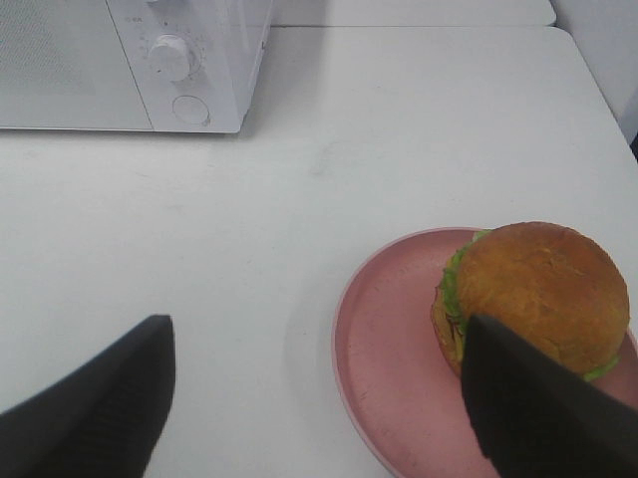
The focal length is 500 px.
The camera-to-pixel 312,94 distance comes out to 589 millimetres.
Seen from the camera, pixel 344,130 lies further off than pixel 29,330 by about 145 millimetres.
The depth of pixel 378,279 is 407 millimetres.
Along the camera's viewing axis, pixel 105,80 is 483 millimetres out.
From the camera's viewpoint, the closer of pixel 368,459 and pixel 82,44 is pixel 368,459.
